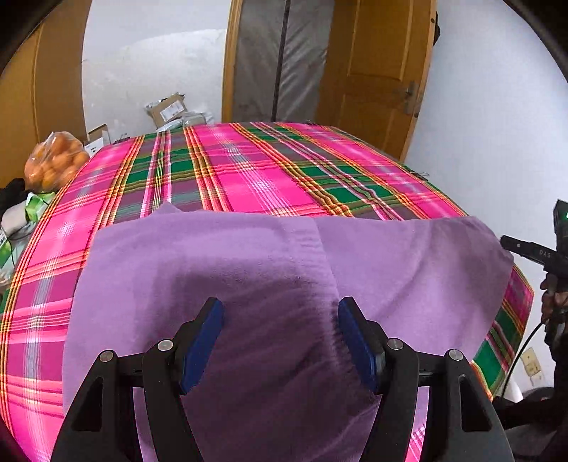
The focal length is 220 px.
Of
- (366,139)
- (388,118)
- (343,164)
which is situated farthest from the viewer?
(366,139)

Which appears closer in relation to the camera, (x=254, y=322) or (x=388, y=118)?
(x=254, y=322)

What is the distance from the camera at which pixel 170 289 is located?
122 mm

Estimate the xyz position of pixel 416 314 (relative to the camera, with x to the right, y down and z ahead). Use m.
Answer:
(0.102, 0.053, 0.138)

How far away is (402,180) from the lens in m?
0.37

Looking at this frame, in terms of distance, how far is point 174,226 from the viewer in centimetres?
15.2

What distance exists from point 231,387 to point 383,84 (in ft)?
4.44

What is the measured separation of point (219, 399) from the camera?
8.6cm

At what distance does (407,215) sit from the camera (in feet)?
0.88

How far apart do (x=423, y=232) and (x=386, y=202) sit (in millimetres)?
92

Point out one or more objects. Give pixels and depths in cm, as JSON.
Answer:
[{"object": "wooden door", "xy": [373, 82], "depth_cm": 93.3}, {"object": "purple knit garment", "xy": [248, 269], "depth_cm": 13.6}]

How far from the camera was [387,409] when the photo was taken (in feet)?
0.14

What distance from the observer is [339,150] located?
44.6 centimetres

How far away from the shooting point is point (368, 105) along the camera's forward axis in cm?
103.6

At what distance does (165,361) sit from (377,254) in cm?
16.7

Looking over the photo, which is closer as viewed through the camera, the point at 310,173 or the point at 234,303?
the point at 234,303

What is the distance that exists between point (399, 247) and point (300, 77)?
1.81m

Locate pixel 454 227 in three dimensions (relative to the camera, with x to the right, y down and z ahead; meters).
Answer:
(0.241, -0.023, 0.237)
